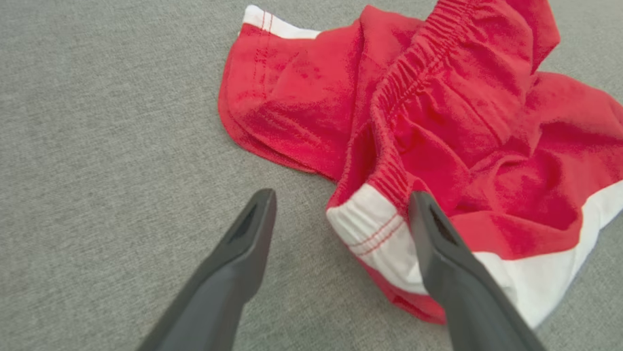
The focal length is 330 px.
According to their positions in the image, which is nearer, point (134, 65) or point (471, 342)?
point (471, 342)

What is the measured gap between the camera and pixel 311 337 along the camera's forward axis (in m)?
0.134

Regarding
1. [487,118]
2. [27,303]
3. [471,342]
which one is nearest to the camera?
[471,342]

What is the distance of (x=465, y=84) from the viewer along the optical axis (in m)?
0.153

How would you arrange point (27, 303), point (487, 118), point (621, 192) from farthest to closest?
point (621, 192) → point (487, 118) → point (27, 303)

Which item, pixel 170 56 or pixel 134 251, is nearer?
pixel 134 251

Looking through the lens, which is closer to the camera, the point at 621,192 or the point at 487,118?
the point at 487,118

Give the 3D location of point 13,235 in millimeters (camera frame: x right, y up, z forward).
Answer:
(-119, -24, 135)

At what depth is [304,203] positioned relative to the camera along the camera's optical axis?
0.533 feet

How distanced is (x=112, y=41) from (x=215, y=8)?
0.069 metres

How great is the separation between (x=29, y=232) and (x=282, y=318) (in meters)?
0.107

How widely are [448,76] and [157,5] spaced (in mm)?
190

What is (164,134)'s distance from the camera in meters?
0.169

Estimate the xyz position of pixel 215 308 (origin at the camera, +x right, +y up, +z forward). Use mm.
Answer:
(-20, -27, 69)

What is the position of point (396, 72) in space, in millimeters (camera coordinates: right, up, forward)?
(39, 47, 151)

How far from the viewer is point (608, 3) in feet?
1.236

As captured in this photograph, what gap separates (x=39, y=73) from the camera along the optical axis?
17.8cm

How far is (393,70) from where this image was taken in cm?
15.0

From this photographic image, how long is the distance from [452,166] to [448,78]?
0.042 m

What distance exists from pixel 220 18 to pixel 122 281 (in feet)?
0.567

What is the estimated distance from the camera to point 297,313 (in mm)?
138

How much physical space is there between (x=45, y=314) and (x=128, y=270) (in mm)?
30

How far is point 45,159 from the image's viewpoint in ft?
0.503
